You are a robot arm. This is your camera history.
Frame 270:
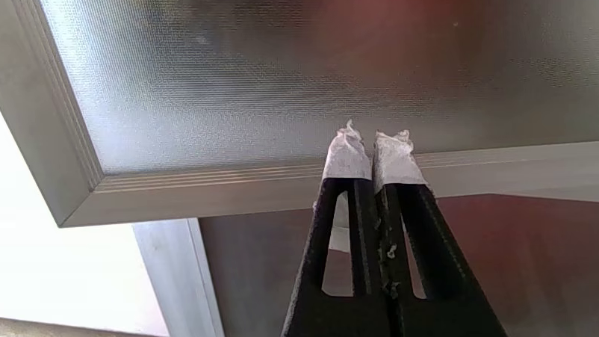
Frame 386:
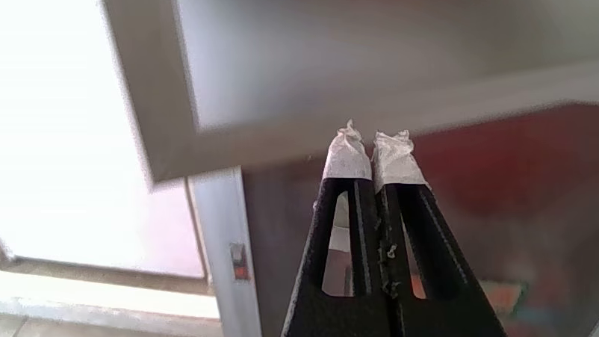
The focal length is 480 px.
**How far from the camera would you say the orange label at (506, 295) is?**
around 27.0 in

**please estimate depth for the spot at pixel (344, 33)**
around 10.1 in

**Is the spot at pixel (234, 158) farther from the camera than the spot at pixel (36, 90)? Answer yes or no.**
no

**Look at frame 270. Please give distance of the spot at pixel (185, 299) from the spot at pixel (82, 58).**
around 11.3 in

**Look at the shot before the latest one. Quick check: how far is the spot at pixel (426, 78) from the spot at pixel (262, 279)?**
around 10.6 in

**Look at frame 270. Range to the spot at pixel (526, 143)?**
around 13.6 in

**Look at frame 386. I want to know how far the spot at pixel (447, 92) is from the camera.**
around 11.9 in

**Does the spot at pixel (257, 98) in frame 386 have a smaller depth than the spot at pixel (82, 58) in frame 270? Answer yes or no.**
yes

